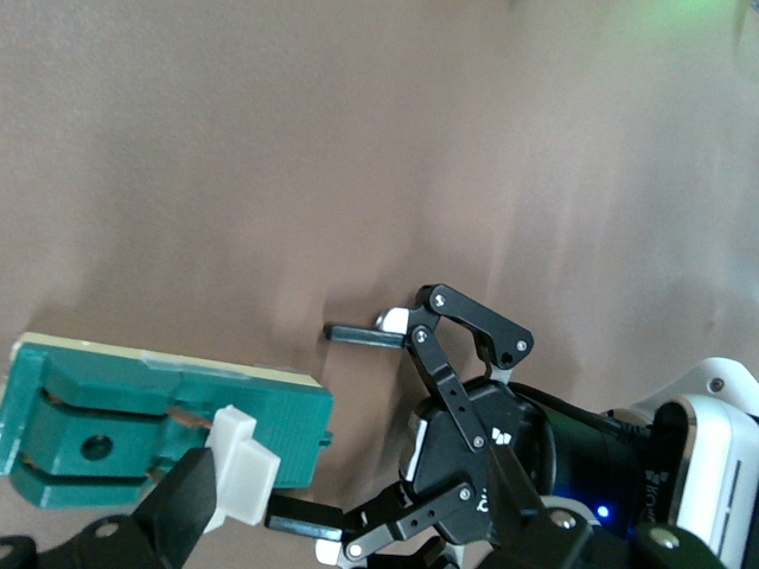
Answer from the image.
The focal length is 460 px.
the white lever left-right relation to gripper: left
